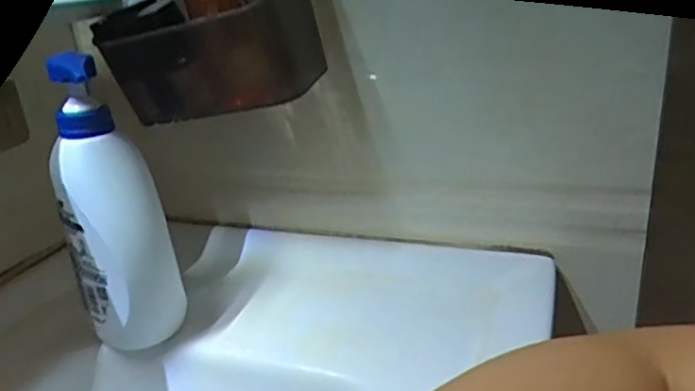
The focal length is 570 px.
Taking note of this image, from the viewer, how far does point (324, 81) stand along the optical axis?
497 millimetres

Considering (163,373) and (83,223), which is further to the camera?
(163,373)

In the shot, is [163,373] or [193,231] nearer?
[163,373]

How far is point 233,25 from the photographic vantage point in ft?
1.300

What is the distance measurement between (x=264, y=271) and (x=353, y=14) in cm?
24.0

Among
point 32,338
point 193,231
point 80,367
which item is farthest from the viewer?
point 193,231

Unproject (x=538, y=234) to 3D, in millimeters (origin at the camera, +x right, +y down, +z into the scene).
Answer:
(156, 32, 465)

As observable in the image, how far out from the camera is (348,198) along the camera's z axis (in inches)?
20.61

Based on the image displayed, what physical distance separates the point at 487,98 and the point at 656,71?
146mm

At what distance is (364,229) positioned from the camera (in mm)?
530

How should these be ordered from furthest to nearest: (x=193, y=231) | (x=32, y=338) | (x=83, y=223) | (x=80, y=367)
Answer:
(x=193, y=231) → (x=32, y=338) → (x=80, y=367) → (x=83, y=223)

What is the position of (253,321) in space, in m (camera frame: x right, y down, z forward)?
(-0.076, 0.102, 0.463)

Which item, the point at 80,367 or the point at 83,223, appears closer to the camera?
the point at 83,223

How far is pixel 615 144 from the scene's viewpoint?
46.8 centimetres

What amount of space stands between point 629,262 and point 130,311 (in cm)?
38.3

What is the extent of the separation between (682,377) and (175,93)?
381 mm

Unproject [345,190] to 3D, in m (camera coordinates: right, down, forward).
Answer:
(-0.002, -0.005, 0.522)

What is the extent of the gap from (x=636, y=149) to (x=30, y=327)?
548 mm

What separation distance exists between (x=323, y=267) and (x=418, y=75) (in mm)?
197

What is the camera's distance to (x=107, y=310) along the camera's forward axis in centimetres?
42.4

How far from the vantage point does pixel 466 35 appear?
1.270 feet

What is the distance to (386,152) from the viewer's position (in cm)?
50.0

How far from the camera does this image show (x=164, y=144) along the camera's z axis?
55.9 centimetres
